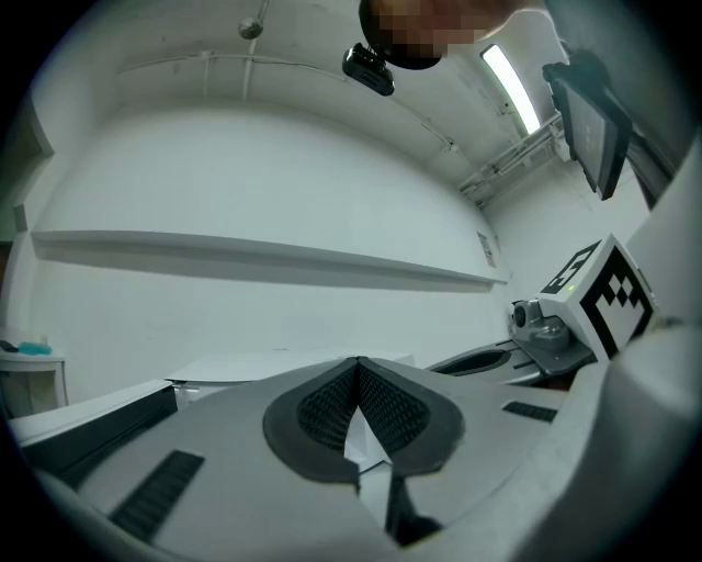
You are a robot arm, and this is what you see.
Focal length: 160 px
**Question:** Let me know whether the spot at 415,269 is farther from the camera than 30 in.
**Answer:** Yes

**Question:** what depth is the spot at 394,290 at
Report lengths in inches. No need to be exact.
**Answer:** Close to 43 in.

**Question:** From where this photo was taken, how far away is the spot at 464,257? Report lengths in inches. No need to be exact.
**Answer:** The spot at 464,257 sits about 58 in away.

**Question:** Need to know how much deeper the spot at 419,339 is than the spot at 342,246. Report lengths in inches. No need to be exact.
**Answer:** Close to 9 in.

**Question:** Is the spot at 340,317 farther from the camera than the spot at 412,299, or is it the other way around?
**Answer:** The farther one is the spot at 412,299.

